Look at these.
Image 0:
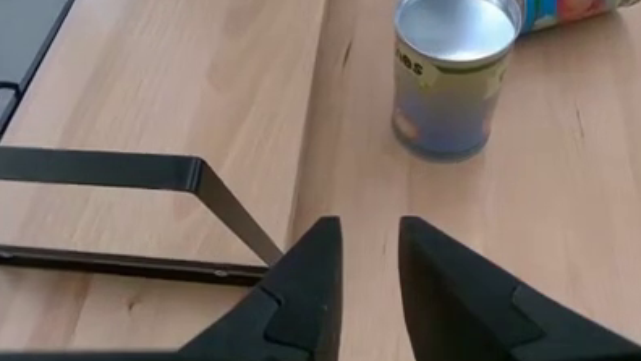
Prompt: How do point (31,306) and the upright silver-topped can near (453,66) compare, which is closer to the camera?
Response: upright silver-topped can near (453,66)

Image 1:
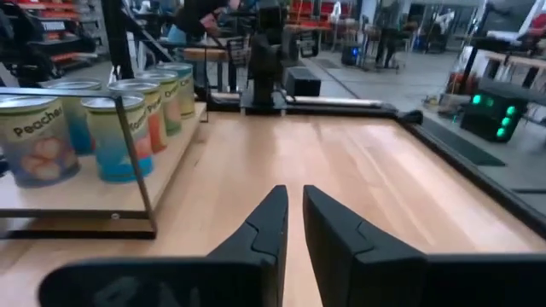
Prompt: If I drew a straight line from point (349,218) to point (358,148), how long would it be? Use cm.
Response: 53.4

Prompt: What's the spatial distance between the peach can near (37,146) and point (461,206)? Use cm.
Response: 57.2

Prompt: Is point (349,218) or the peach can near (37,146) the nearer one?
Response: point (349,218)

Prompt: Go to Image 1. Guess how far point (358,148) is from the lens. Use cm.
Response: 58.4

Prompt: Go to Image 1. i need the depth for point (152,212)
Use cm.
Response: 30.3

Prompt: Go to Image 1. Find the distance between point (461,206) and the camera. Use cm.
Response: 41.8

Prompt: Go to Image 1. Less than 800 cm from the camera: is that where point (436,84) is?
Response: yes

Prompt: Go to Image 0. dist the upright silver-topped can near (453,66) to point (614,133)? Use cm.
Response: 15.1

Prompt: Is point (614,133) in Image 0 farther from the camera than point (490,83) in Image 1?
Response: no

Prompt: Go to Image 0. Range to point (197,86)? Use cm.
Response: 34.2

